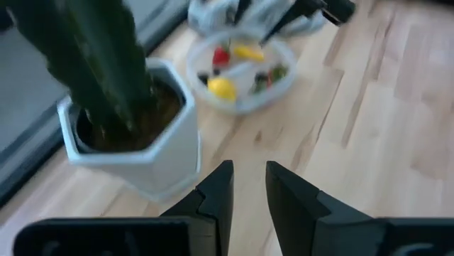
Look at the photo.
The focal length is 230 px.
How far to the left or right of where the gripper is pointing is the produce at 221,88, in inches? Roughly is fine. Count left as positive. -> 1
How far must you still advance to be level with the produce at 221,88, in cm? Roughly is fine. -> 29
